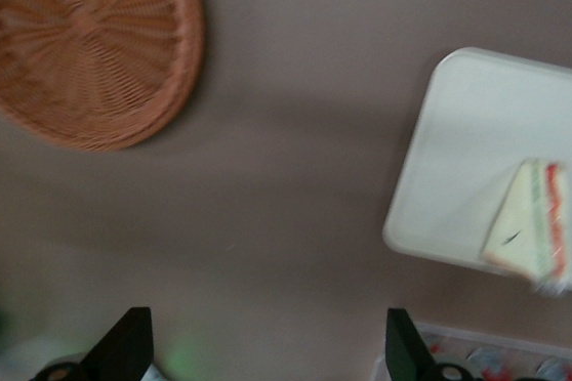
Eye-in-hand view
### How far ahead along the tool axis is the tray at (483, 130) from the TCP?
32.9 centimeters.

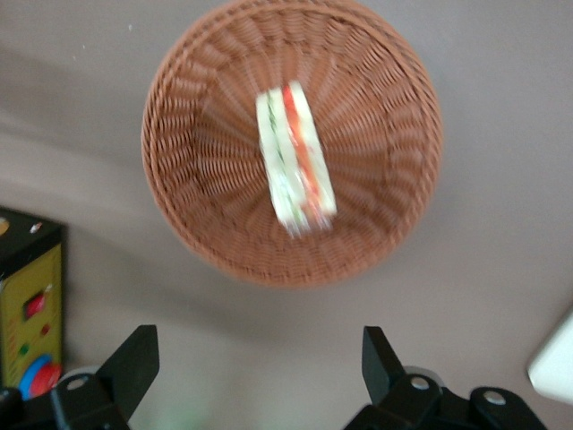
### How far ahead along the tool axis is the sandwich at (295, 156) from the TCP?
15.7 centimeters.

